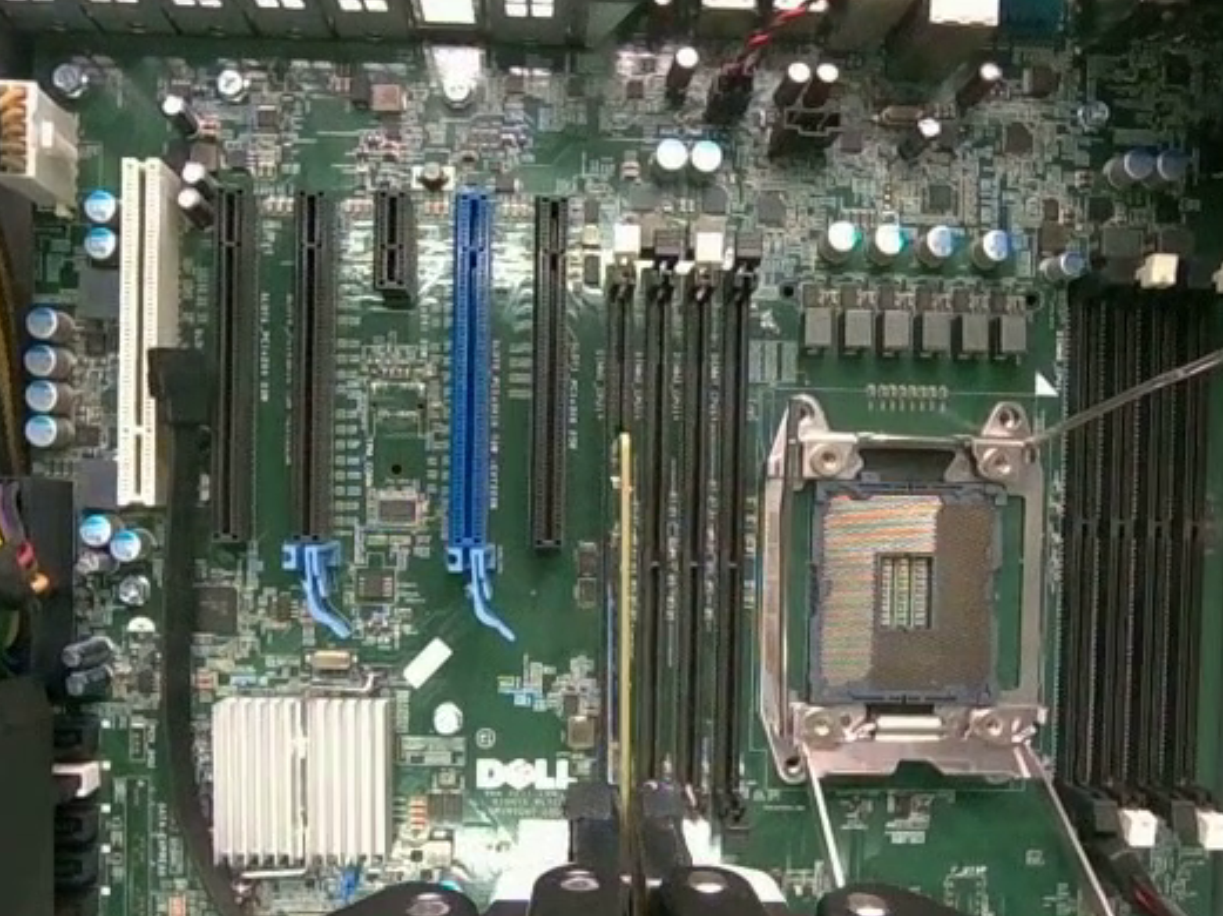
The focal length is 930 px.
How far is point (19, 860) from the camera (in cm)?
20.4
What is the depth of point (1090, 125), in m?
0.249
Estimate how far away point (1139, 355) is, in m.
0.249
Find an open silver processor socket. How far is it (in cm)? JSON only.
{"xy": [914, 583], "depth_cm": 24.8}
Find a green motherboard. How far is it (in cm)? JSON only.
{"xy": [419, 419], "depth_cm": 24.4}
